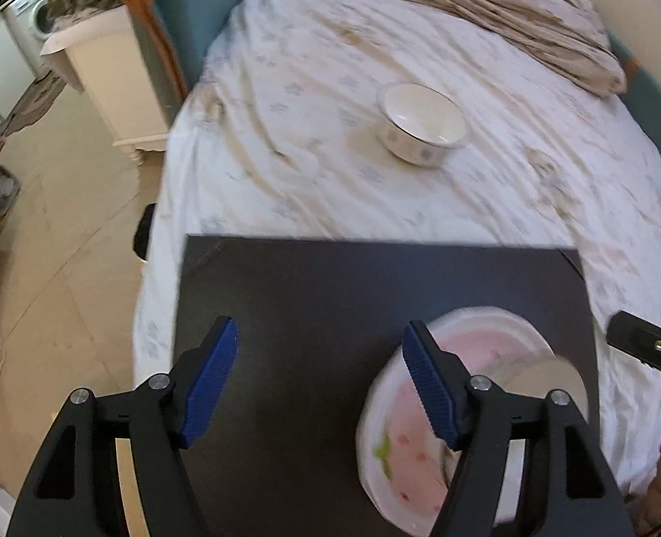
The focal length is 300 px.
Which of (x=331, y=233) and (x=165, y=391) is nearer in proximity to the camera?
(x=165, y=391)

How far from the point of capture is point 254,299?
0.811 ft

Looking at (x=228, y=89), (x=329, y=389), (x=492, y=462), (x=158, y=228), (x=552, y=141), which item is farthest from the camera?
(x=552, y=141)

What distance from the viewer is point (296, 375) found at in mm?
229

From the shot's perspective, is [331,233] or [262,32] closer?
[331,233]

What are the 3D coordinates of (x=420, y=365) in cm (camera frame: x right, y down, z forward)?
(3.2, 3.4, 9.7)

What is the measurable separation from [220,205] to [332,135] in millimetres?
154

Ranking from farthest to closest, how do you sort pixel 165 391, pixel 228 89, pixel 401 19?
pixel 401 19
pixel 228 89
pixel 165 391

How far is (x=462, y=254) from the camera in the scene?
287 mm

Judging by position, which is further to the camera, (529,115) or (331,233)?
(529,115)

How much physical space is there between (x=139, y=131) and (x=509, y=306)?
93.5cm

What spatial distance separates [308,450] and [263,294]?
13.9 cm

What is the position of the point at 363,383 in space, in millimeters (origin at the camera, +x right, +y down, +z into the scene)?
(28, 95, 232)

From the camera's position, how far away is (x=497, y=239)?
0.985 feet

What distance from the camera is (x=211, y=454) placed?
19.5cm

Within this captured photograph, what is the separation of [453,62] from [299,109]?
341 millimetres

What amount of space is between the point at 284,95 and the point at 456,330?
33.7 cm

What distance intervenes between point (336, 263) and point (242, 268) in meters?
0.085

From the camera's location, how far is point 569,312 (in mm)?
275

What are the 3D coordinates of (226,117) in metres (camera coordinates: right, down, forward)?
(-0.125, -0.180, 0.307)

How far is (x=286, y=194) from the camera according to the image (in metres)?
0.286

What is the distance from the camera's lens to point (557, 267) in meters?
0.296

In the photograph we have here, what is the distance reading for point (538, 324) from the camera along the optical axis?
26.7 cm
